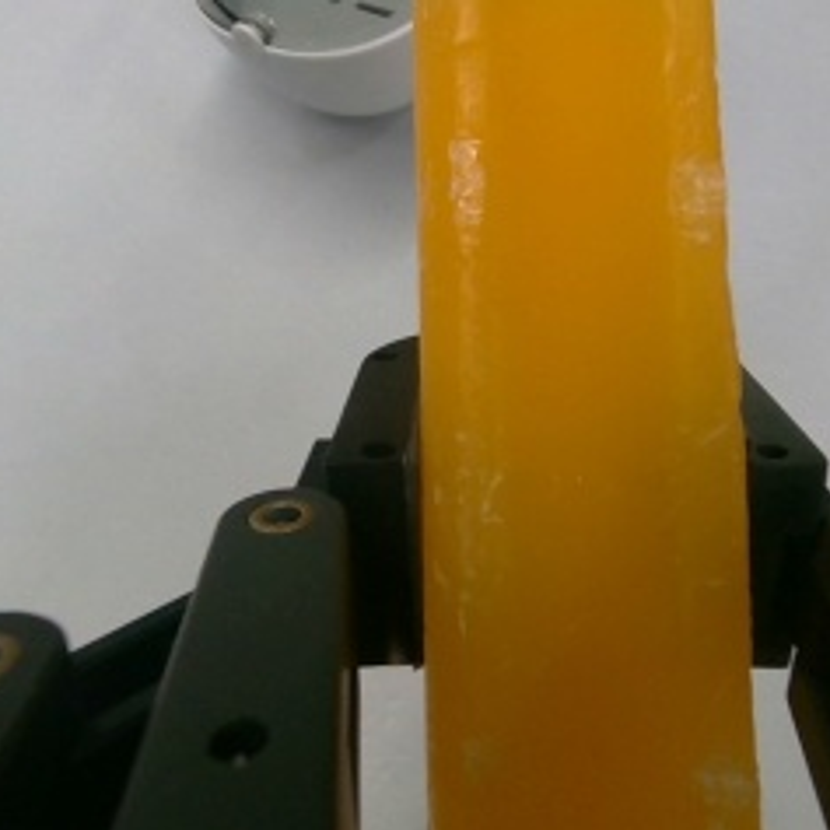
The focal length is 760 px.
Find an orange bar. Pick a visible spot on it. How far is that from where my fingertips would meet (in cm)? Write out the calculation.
Where the fingertips would meet: at (527, 387), depth ≈ 10.8 cm
Orange bar: at (583, 453), depth ≈ 7.5 cm
Forward = object depth − fingertip depth = 7.5 − 10.8 = -3.3 cm
Right of the fingertips ≈ 0.4 cm
Down from the fingertips ≈ 0.8 cm
Straight-line distance = √(forward² + right² + down²) = √((-3.3)² + 0.4² + 0.8²) = 3.4 cm
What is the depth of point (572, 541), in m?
0.074
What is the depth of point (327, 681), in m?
0.057
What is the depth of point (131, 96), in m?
0.242
